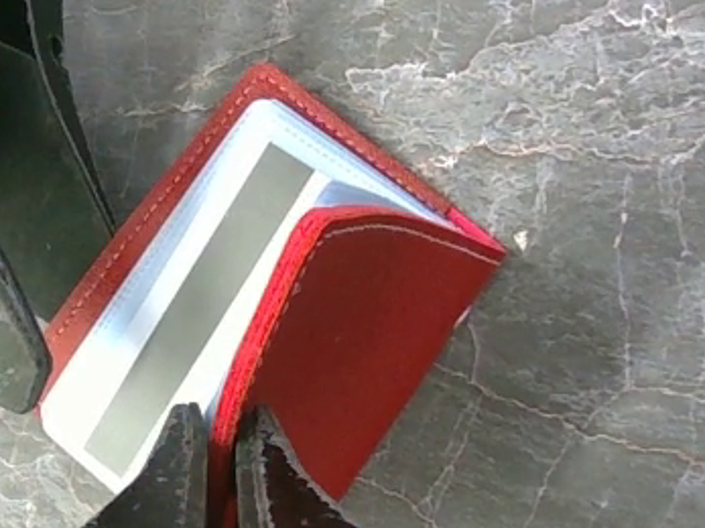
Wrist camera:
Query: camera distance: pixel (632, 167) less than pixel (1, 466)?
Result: Yep.
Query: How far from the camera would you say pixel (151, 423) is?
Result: 8 inches.
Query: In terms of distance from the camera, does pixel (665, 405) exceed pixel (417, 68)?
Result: Nope.
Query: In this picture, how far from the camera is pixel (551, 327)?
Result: 7 inches.
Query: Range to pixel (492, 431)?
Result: 7 inches.
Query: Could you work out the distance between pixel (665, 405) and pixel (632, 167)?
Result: 2 inches.
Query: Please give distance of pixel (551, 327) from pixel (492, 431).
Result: 1 inch.
